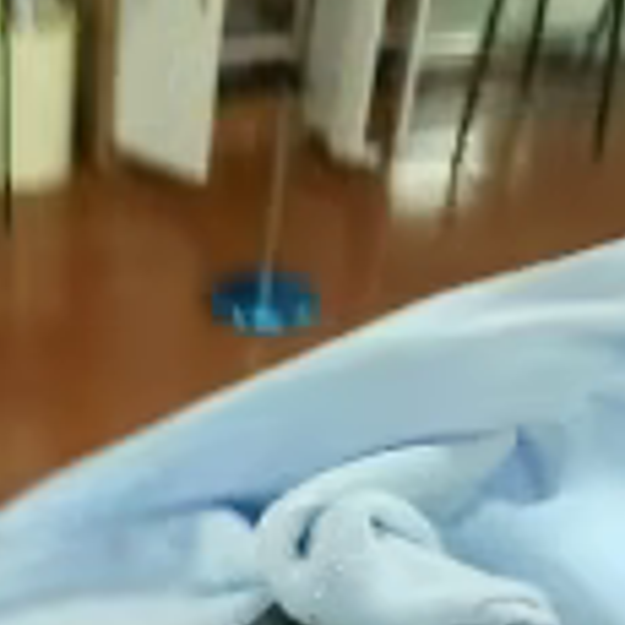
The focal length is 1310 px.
Operator: Measure how much further back point [301, 274] is relative to point [19, 372]. Give it in m.
Robot: Point [301, 274] is 0.35 meters farther back.
Operator: Which is nearest the camera out of point [209, 377] and point [453, 220]?
Robot: That's point [209, 377].
Operator: Depth to point [502, 252], please. Give it in m.
Robot: About 2.58 meters.
Operator: Let me know the depth of point [312, 220]. Give it in m.
Robot: Estimated at 2.60 meters.
Operator: please estimate depth for point [366, 209]
Give it in m.
Robot: 2.67 meters or so.
